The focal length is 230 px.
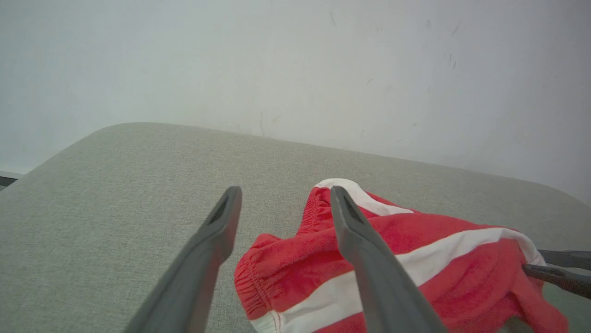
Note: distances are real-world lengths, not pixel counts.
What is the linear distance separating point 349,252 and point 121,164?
1.112ft

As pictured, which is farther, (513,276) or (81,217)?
(81,217)

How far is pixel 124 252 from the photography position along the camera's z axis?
0.197 m

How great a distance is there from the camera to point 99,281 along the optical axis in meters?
0.176

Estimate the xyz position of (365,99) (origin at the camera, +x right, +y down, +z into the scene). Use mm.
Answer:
(171, -189, 544)

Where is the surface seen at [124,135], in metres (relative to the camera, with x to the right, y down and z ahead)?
(-0.293, -0.073, 0.383)

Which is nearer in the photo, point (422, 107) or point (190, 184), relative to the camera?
point (190, 184)

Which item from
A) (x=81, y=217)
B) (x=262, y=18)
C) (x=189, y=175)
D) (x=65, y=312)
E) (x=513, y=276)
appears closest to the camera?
(x=65, y=312)

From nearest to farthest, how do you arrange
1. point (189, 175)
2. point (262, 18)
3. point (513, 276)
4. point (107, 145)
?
1. point (513, 276)
2. point (189, 175)
3. point (107, 145)
4. point (262, 18)

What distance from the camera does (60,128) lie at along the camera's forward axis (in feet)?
1.940

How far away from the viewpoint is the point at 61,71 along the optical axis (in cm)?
50.6

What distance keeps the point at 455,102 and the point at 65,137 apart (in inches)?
40.93

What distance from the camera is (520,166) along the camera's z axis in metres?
0.642

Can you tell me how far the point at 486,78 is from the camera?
50.8 centimetres

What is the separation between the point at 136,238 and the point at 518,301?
34.0 cm

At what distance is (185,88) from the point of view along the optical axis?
533 mm

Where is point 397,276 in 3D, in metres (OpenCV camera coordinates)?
(0.029, 0.027, 0.063)

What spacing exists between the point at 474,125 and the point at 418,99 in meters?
0.179

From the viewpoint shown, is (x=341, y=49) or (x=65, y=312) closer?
(x=65, y=312)

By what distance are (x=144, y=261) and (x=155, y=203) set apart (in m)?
0.073

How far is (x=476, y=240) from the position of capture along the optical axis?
187 mm

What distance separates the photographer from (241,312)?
6.82 inches

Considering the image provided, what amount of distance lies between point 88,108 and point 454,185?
84.8 centimetres
